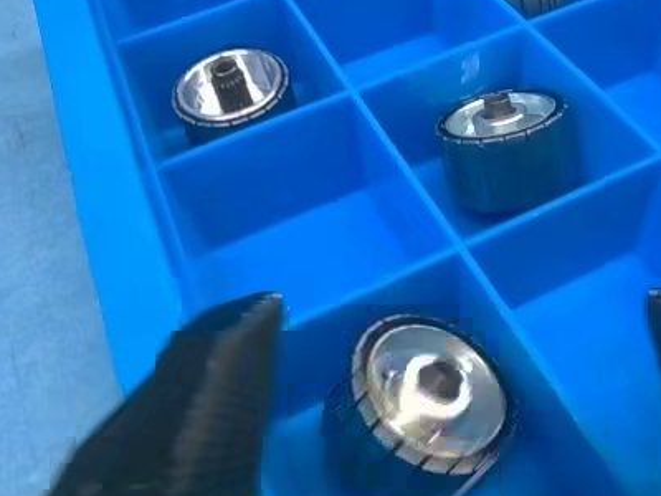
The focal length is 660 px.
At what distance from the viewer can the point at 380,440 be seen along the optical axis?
0.119 metres

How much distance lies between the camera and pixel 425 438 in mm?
119

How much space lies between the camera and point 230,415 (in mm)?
76

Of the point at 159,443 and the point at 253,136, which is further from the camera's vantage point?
the point at 253,136

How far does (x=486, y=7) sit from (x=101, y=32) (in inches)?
4.31

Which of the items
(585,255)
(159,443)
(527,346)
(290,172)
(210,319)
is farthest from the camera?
(290,172)

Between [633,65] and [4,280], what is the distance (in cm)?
20.6

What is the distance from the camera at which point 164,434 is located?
0.066 meters

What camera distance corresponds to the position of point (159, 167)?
0.161 metres

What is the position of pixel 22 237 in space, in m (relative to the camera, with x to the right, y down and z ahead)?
(-0.099, -0.003, 0.218)

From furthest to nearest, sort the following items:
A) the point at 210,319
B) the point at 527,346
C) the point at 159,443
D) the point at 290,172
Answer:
the point at 290,172 > the point at 527,346 > the point at 210,319 > the point at 159,443

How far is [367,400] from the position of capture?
0.400 feet

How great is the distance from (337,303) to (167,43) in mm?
112

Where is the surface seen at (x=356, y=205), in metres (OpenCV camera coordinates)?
(0.007, -0.012, 0.183)

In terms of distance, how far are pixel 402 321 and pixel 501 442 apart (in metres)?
0.031

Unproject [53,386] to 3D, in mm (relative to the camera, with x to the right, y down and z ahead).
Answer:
(-74, 37, 180)

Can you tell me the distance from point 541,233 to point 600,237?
0.020 m

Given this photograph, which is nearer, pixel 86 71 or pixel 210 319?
pixel 210 319

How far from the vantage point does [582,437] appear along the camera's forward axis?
0.107m

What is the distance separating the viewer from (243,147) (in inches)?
6.54

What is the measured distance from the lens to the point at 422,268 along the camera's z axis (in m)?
0.131

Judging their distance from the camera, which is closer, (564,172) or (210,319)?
(210,319)

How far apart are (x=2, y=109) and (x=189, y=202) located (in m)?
0.139
